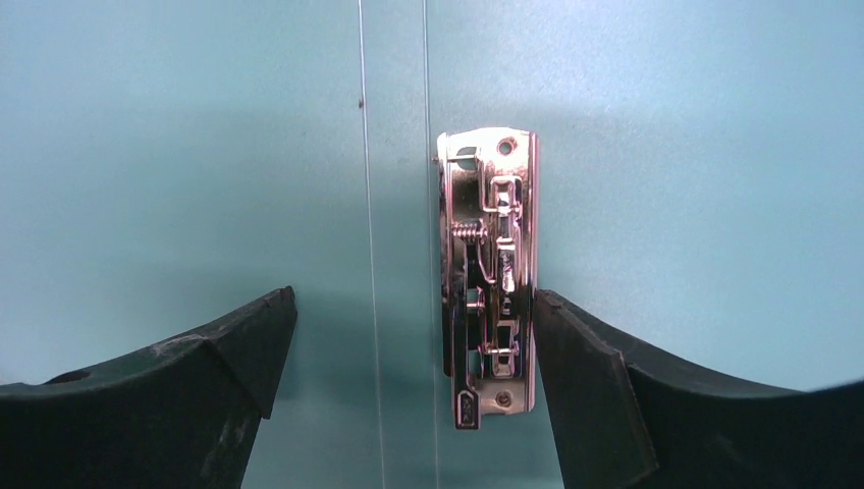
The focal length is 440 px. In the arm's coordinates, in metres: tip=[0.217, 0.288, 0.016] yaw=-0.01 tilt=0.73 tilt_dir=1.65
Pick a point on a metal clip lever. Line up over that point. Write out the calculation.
Metal clip lever: pixel (487, 158)
Spot straight below the gripper: (410, 299)
Gap right in the image ≈ 0.026 m
Gap up in the image ≈ 0.047 m
Image right, in the arm's axes = (cos(yaw), sin(yaw)) = (cos(-0.01), sin(-0.01)) = (1.000, -0.010)
Image up, in the arm's axes = (-sin(yaw), cos(yaw)) = (0.010, 1.000)
Move = gap right × image right + gap up × image up = 0.026 × (1.000, -0.010) + 0.047 × (0.010, 1.000) = (0.026, 0.047) m
Target = tip + move = (0.217, 0.288) + (0.026, 0.047) = (0.243, 0.335) m
Distance to move = √(0.026² + 0.047²) = 0.054 m
Lined up before moving (within 0.02 m)? 0.054 ≥ 0.02, so no
